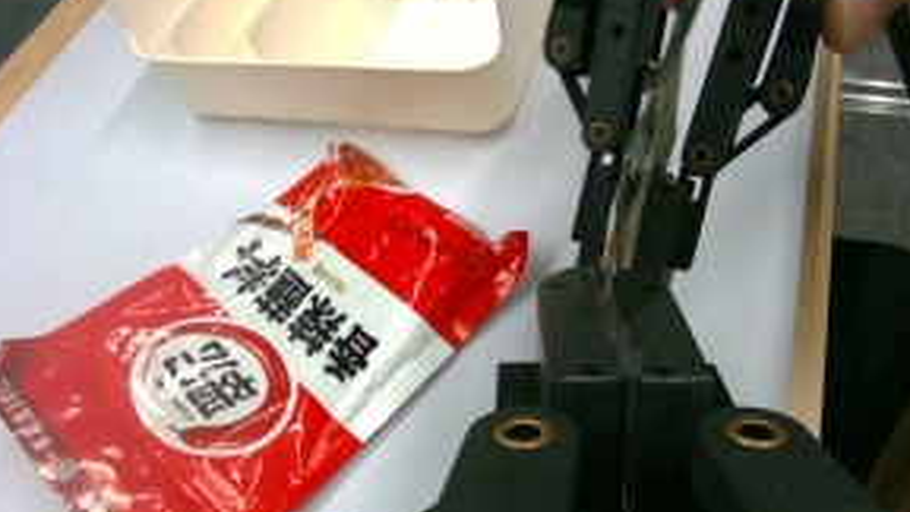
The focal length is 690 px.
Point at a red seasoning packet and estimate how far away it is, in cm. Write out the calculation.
Location: (188, 409)
Opposite edges: (58, 489), (456, 215)
Size in the image = sqrt((456 - 58)^2 + (489 - 215)^2) = 483 px
Real size ≈ 20.5 cm
Depth = focal length * real size / size in the image = 690 * 20.5 / 483 = 29.3 cm
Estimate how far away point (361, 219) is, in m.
0.343
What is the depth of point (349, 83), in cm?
36.1
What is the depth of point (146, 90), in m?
0.445
